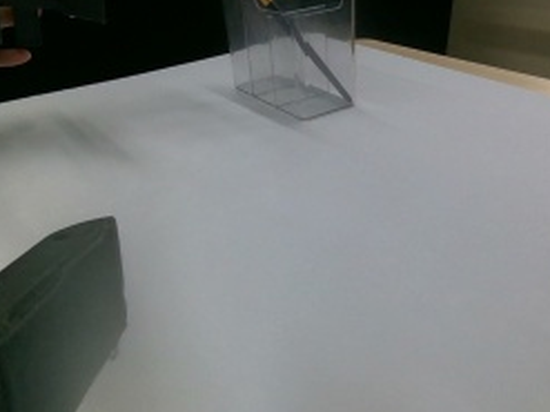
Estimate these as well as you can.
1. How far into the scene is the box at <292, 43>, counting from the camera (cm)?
about 37.5 centimeters
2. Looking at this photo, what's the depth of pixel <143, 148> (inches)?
about 15.4 inches
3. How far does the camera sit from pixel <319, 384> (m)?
about 0.183 meters
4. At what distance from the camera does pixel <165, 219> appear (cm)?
about 29.6 centimeters
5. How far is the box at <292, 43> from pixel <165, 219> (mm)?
about 175 millimeters
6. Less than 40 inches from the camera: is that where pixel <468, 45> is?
no
